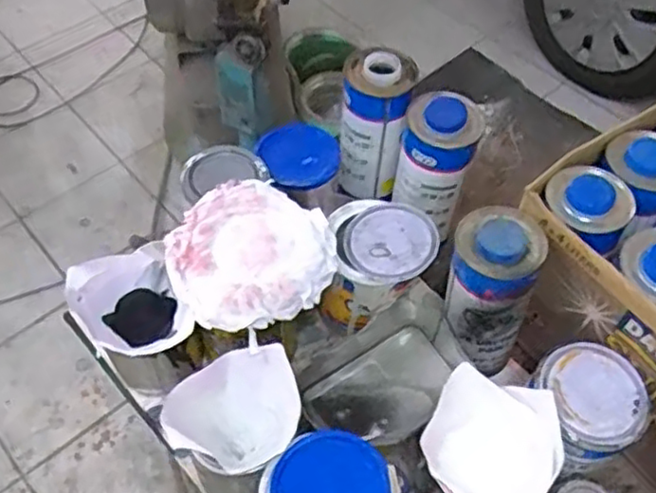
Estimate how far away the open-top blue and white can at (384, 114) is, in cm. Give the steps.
Endpoints: (382, 46), (374, 198)
Actual size ≈ 18.8 cm
Size in the image = √((382 - 374)² + (198 - 46)²) = 152 px
Focal length ≈ 680 px
Depth = focal length × actual size / size in the image = 680 × 18.8 / 152 = 84.1 cm
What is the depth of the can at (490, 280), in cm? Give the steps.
Endpoints: (521, 211), (468, 358)
Actual size ≈ 16.1 cm
Size in the image = √((521 - 468)² + (358 - 211)²) = 156 px
Depth = focal length × actual size / size in the image = 680 × 16.1 / 156 = 70.2 cm
